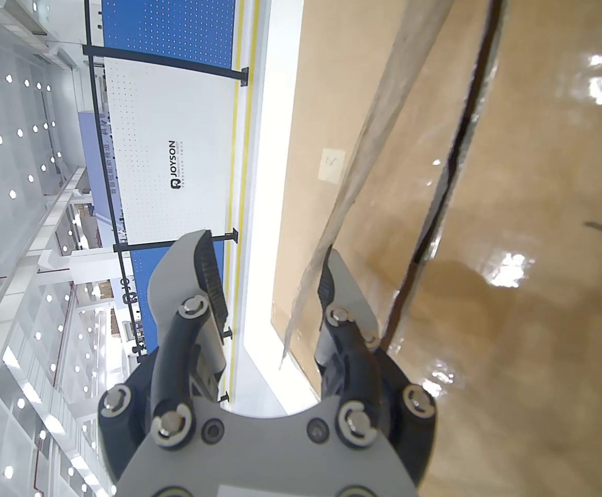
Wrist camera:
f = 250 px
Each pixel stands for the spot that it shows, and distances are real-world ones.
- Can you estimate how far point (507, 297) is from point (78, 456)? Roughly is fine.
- 11.7 m
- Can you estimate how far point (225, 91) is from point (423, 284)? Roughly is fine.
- 2.4 m
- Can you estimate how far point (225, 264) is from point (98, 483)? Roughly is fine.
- 11.3 m
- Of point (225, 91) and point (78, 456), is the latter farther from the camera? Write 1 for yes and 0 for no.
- 1
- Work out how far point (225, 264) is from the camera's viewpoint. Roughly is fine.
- 2.9 m
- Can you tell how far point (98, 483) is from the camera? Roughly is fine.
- 7.2 m
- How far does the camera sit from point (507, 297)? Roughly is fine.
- 0.2 m
